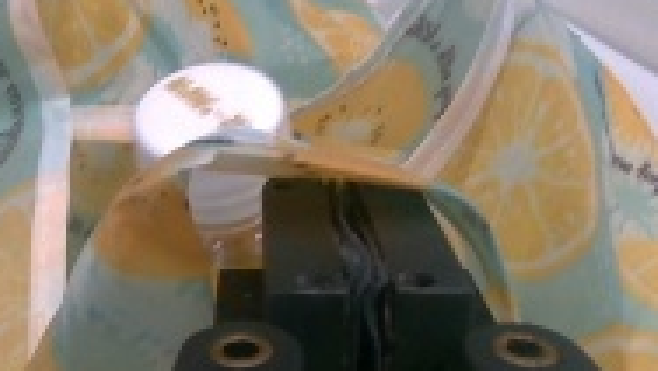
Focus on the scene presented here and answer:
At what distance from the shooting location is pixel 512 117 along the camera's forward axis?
0.566ft

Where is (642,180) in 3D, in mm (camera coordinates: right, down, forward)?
(72, -1, 182)

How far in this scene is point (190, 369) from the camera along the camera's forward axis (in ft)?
0.231

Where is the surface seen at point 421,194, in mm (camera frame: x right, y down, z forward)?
(13, 1, 112)

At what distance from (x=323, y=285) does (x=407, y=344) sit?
1.1 centimetres

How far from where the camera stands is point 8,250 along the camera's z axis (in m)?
0.154

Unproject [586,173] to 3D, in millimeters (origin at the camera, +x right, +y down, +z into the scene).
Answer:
(56, -3, 170)

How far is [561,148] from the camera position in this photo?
0.560 feet

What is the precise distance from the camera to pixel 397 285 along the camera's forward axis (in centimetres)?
8.3

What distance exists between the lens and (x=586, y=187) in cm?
17.0

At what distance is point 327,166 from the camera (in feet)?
0.372

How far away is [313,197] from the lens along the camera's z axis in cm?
11.0

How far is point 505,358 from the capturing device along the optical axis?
2.97 inches

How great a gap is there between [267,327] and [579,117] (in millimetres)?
116
